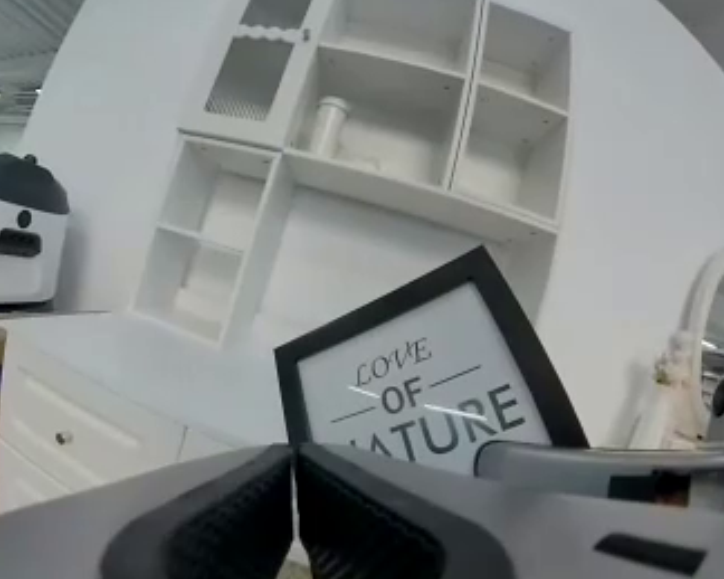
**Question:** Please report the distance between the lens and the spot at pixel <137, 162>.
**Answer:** approx. 1002mm

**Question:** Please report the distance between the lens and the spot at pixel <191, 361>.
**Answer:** approx. 607mm

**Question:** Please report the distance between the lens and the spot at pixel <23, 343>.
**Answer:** approx. 380mm

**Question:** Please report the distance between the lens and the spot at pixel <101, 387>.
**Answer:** approx. 386mm

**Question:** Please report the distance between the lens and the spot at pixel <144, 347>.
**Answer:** approx. 571mm

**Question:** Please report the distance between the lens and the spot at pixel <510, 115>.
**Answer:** approx. 859mm

